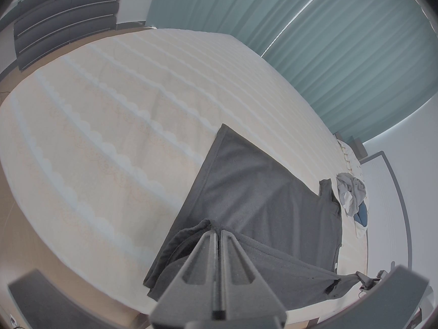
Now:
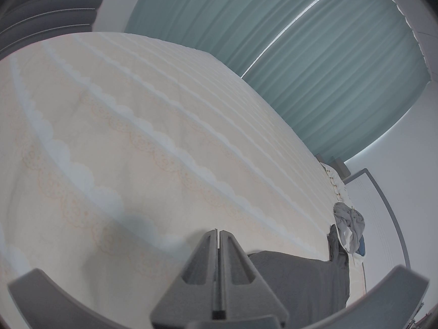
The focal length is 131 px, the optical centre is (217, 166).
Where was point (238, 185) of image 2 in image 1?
[246, 120]
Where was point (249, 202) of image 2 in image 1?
[251, 129]
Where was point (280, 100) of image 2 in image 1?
[300, 77]
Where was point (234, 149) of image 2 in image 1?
[245, 105]
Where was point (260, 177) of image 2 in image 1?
[261, 121]
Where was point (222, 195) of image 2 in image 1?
[237, 121]
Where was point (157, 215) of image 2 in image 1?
[211, 120]
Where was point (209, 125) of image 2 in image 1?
[232, 92]
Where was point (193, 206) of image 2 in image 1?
[224, 121]
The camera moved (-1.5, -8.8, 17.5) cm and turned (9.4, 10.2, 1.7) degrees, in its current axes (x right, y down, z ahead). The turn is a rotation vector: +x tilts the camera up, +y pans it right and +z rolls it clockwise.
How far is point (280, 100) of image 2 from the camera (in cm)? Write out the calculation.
In image 1: (300, 77)
Lens distortion: too large to triangulate
Depth by eye ~ 118.6 cm
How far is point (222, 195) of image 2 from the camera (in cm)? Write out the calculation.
In image 1: (237, 121)
Lens distortion: small
With the camera's turn undone = (237, 121) rotated by (-9.4, -10.2, -1.7) degrees = (212, 144)
Parallax in y = 144 - 195 = -51 px
Pixels from centre = 144 - 166 = -22 px
Depth = (focal length * move down - pixels from centre * move ahead) / parallax = (131 * (-8.8) - (-22) * 17.5) / (-51) = (-1152.8 - (-385)) / (-51) = -767.8 / (-51) = 15.1 cm
